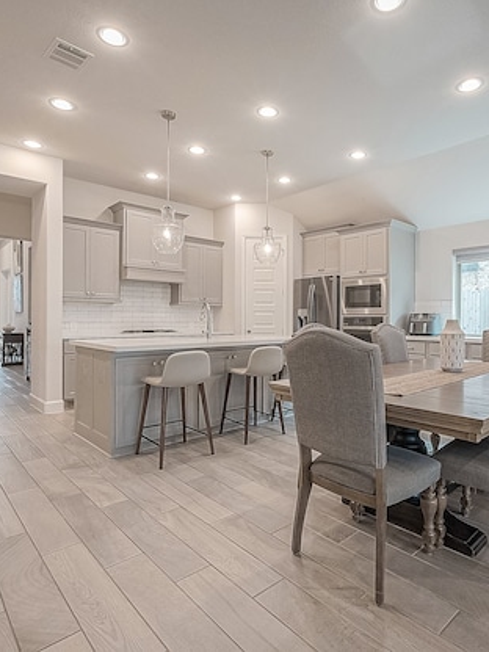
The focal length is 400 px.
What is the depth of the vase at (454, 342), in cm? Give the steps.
Opposite edges: (452, 319), (452, 372)
Actual size ≈ 33.6 cm
Size in the image = 372 - 319 = 53 px
Depth = focal length · actual size / size in the image = 400 · 33.6 / 53 = 253.6 cm
